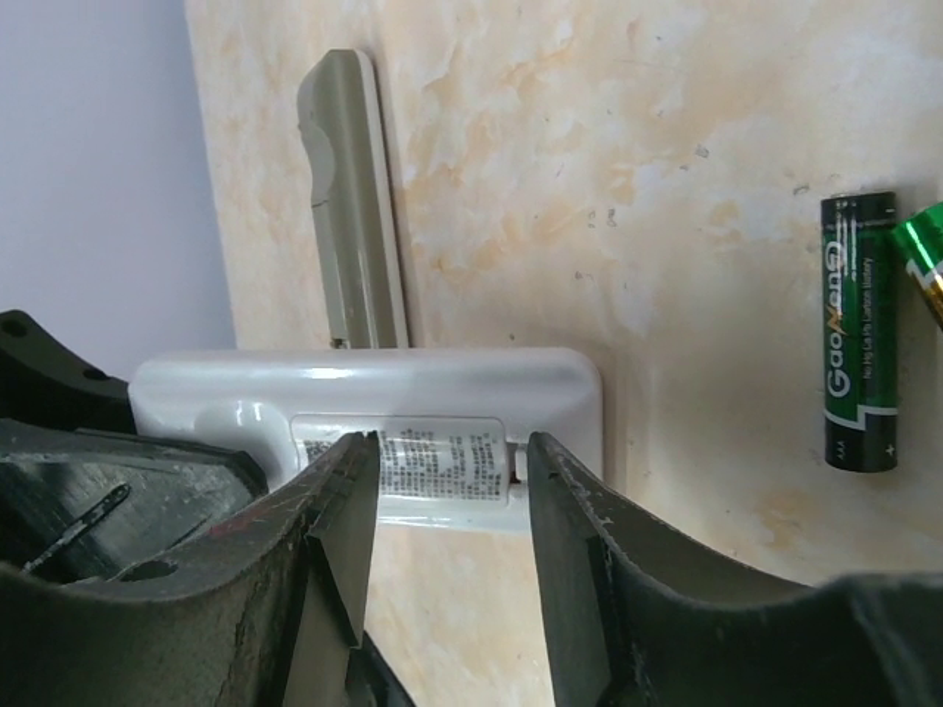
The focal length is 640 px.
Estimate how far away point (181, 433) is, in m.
0.17
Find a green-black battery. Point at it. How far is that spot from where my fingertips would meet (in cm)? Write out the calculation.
Where the fingertips would meet: pixel (448, 446), depth ≈ 14.9 cm
Green-black battery: pixel (858, 217), depth ≈ 9.2 cm
Ahead = object depth - fingertip depth = 9.2 - 14.9 = -5.7 cm
Right of the fingertips ≈ 6.1 cm
Down from the fingertips ≈ -4.1 cm
Total distance = sqrt(ahead^2 + right^2 + down^2) = sqrt((-5.7)^2 + 6.1^2 + (-4.1)^2) = 9.3 cm
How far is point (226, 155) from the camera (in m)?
0.51
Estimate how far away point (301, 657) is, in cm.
8.1
